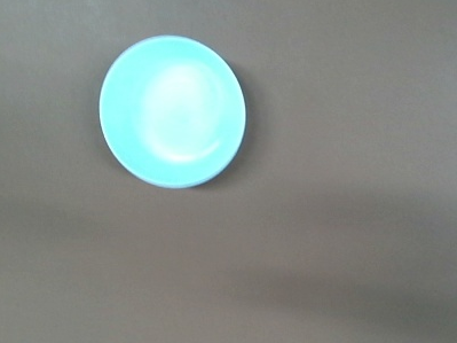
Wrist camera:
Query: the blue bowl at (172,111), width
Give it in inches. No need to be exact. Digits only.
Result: 5
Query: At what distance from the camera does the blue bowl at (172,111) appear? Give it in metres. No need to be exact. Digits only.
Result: 0.40
